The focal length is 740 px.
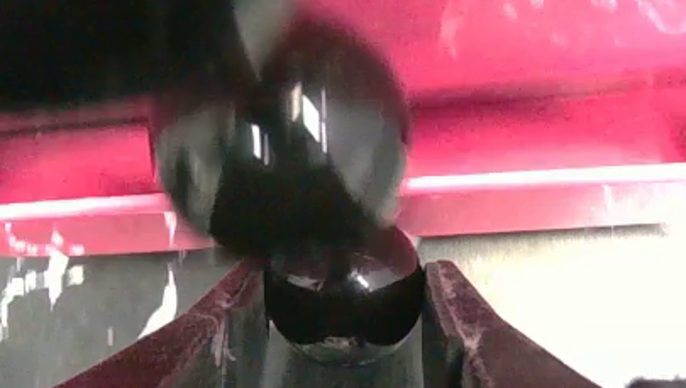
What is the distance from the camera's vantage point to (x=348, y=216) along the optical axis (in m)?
0.085

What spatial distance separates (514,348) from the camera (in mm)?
95

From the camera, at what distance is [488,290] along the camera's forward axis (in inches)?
6.79

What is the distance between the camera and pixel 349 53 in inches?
3.23

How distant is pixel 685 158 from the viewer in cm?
14.8

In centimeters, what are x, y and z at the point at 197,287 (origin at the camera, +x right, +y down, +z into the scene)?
(-3.5, 2.3, 18.1)

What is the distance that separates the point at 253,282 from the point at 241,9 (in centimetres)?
7.5

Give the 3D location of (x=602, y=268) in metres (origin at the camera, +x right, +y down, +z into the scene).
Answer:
(0.061, 0.017, 0.170)

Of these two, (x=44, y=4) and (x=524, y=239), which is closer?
(x=44, y=4)

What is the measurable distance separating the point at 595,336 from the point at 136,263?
4.40 inches

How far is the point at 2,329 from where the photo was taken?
0.186 meters

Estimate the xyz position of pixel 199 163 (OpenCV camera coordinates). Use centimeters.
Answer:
(-1.6, -0.3, 8.1)

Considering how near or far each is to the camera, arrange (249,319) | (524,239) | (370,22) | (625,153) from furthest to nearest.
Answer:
1. (524,239)
2. (625,153)
3. (249,319)
4. (370,22)

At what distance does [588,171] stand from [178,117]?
79 millimetres

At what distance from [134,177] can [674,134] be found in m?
0.115

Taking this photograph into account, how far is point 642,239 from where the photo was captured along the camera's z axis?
0.557ft

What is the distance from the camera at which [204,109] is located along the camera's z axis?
0.259ft

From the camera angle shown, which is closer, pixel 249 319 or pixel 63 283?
pixel 249 319

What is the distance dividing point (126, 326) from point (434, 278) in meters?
0.087

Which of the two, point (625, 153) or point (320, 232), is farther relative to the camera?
point (625, 153)

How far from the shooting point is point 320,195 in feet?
0.271

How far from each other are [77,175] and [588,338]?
0.392 feet

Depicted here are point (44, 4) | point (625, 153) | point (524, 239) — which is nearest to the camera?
point (44, 4)
